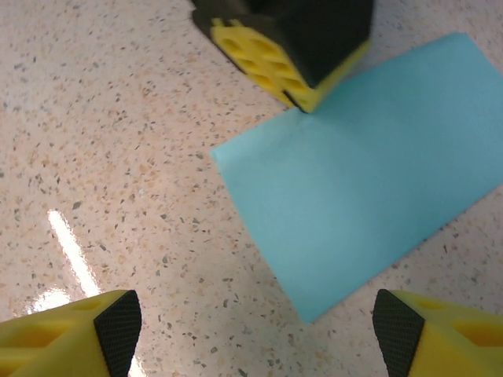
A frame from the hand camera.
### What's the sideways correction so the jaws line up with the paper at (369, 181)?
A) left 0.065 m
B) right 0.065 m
B) right 0.065 m

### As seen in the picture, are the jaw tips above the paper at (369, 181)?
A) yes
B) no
B) no

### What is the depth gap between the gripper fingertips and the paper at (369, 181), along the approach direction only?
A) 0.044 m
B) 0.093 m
B) 0.093 m

